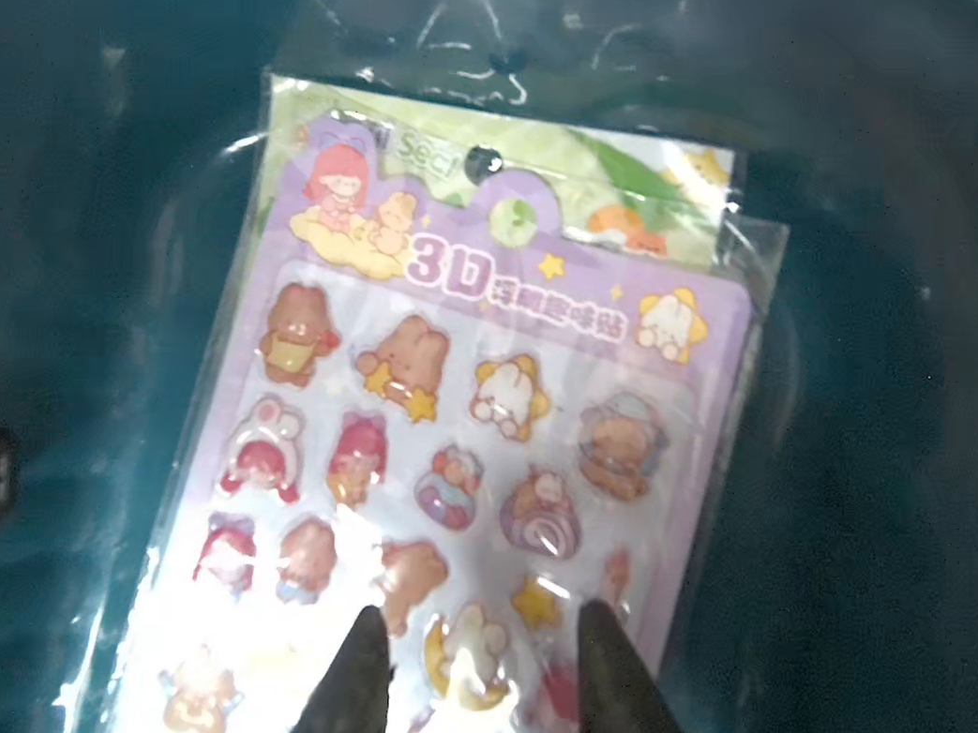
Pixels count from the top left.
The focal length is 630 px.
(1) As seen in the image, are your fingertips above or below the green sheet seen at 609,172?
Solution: below
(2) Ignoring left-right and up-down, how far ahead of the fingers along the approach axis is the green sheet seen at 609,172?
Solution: about 54 mm
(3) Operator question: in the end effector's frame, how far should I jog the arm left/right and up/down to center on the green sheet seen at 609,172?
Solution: right 22 mm and up 52 mm
